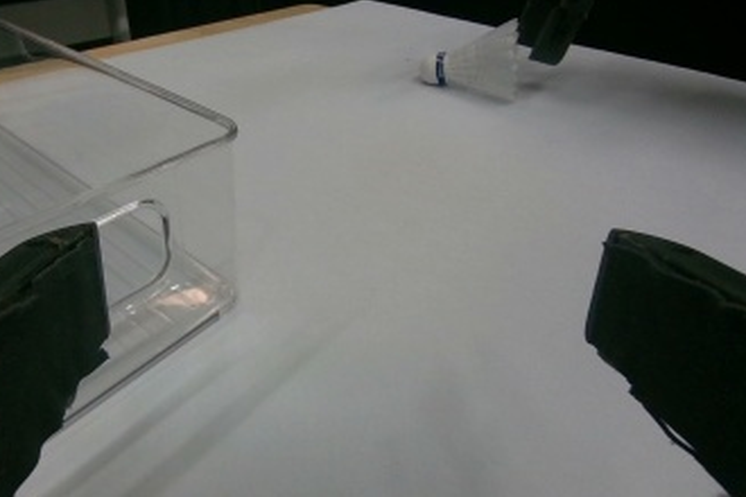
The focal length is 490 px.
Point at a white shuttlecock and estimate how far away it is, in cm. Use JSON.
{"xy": [475, 66], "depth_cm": 41.1}
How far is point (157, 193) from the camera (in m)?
0.14
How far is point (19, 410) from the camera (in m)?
0.06
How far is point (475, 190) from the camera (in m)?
0.29
